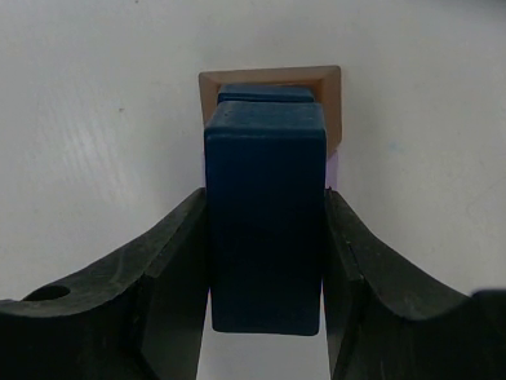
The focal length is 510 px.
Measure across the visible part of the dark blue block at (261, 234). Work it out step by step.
Actual size ≈ 6.3 cm
Edge pixels: (258, 331), (266, 103)
Apparent size = √((266 − 258)² + (331 − 103)²) = 228 px
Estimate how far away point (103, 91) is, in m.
0.189
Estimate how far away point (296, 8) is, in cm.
18.1
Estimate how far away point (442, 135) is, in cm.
19.8
